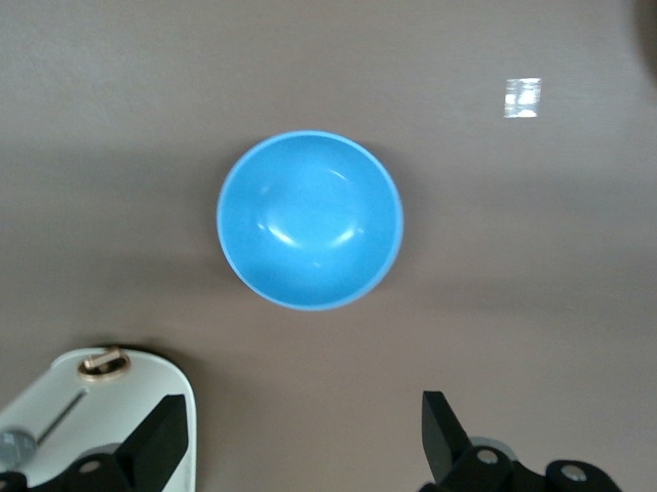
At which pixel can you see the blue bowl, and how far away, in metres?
(309, 218), 0.333 metres

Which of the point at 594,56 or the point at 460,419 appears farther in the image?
the point at 460,419

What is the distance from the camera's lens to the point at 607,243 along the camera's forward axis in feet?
1.183

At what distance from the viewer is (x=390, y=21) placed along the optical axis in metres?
0.304

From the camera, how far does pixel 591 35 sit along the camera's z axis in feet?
1.019

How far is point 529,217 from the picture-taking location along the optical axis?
35.2 centimetres

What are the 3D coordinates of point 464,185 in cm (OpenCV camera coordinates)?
(11.4, -5.6, 34.2)

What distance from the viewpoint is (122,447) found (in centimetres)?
11.6

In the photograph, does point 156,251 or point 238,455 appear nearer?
point 156,251

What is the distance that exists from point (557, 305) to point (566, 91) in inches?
7.58

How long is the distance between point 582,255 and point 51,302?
491mm

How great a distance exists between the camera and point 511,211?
13.77 inches

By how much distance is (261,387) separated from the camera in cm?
39.5

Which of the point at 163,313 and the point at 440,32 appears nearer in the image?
the point at 440,32

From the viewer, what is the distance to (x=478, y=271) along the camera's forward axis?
1.198 ft

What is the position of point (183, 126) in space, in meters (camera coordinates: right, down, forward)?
(-0.121, -0.101, 0.322)

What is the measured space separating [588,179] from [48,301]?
0.497 metres

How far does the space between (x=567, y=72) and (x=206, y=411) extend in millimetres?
449
